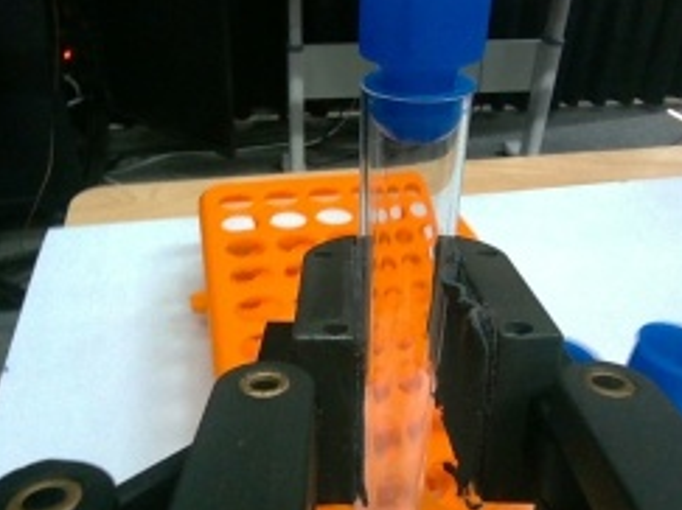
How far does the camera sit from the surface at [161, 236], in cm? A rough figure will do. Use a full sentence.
In this image, the depth of the surface at [161, 236] is roughly 37 cm.
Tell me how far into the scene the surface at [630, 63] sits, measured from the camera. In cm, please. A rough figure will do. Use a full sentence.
The distance between the lens and the surface at [630, 63] is 235 cm.
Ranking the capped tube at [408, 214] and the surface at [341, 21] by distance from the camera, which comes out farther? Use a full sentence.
Of the capped tube at [408, 214] and the surface at [341, 21], the one with the larger depth is the surface at [341, 21].
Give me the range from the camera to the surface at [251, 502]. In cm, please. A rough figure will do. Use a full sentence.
Measured from the camera, the surface at [251, 502] is 5 cm away.
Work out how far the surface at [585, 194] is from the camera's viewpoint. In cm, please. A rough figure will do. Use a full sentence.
The camera is separated from the surface at [585, 194] by 43 cm.
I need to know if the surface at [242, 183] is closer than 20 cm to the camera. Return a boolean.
false
